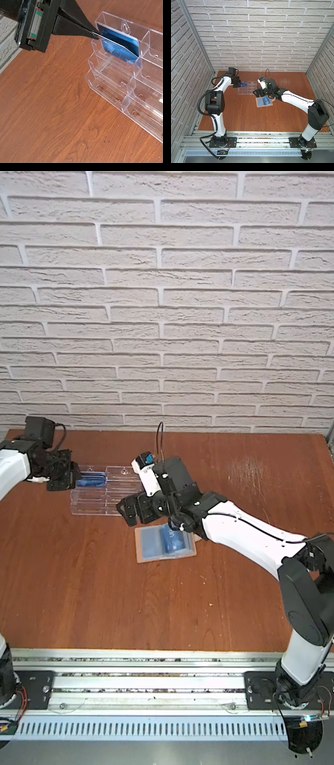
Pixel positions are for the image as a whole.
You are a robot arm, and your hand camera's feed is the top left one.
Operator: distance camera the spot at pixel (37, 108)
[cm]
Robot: 39.5 cm
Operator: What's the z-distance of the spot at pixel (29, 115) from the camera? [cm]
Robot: 39.7 cm
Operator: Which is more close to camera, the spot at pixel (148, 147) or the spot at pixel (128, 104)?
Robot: The spot at pixel (148, 147)
